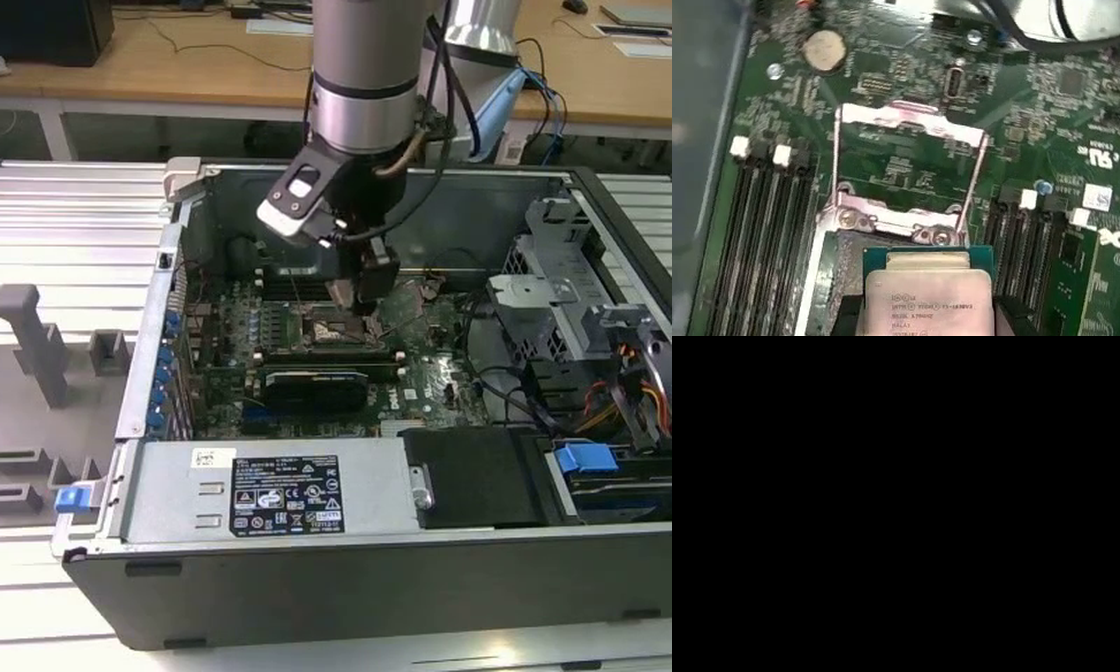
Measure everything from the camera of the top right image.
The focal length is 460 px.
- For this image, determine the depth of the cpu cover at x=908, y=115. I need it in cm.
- The cpu cover at x=908, y=115 sits about 22.4 cm away.
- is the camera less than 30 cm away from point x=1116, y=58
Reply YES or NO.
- YES.
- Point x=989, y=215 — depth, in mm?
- 220 mm from the camera.
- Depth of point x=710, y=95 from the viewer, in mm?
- Estimated at 206 mm.
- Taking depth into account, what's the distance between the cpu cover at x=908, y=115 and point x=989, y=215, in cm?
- ~6.2 cm
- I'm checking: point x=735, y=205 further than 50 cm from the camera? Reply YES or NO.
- NO.
